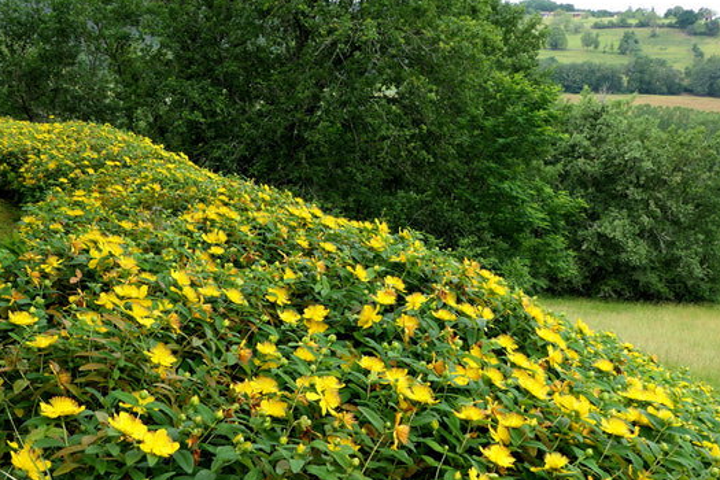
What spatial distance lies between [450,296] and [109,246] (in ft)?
4.91

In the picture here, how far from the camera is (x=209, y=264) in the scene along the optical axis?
2298mm

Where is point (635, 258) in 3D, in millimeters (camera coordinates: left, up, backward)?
(-10070, -736, -19204)

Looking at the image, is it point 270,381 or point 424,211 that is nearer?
point 270,381

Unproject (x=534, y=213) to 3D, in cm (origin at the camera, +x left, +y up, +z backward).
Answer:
(-467, 67, -1421)

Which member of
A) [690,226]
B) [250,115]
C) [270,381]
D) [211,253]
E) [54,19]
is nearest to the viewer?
[270,381]

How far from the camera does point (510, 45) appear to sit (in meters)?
17.9

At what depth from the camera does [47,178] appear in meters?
5.14

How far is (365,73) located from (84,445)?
1142 cm

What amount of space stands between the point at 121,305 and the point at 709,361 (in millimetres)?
10151

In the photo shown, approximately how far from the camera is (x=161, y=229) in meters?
2.94

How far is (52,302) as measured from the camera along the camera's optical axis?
208 cm

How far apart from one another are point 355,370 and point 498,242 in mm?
12887

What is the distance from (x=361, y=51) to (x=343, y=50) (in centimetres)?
41

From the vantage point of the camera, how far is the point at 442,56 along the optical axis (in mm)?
11399

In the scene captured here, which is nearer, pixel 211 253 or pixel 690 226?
pixel 211 253

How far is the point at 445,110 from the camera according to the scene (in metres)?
12.5

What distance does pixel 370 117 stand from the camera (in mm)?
11619

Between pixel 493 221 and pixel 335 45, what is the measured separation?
6.07 meters

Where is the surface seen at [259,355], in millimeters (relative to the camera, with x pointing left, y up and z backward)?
(334, -389, -1703)

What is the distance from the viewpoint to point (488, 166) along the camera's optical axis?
1404cm

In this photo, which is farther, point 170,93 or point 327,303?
point 170,93

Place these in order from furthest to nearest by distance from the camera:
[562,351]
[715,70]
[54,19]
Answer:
[715,70] > [54,19] > [562,351]
